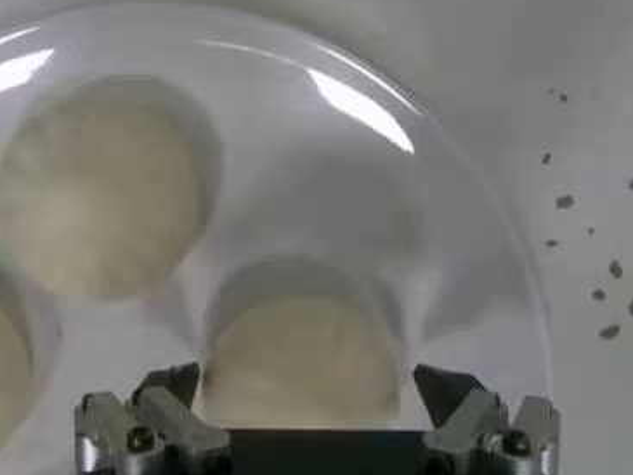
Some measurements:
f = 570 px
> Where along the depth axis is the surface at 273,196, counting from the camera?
The depth is 245 millimetres.
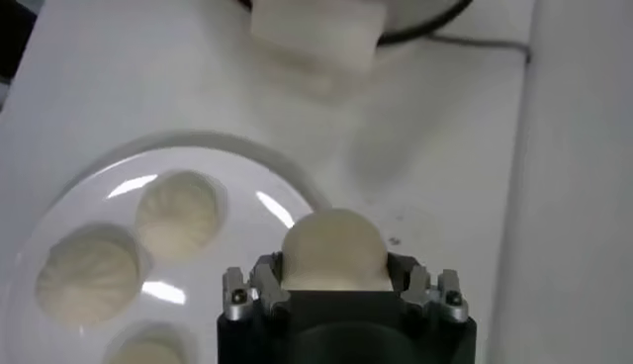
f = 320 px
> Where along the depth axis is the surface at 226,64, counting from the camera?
The depth is 406 millimetres.
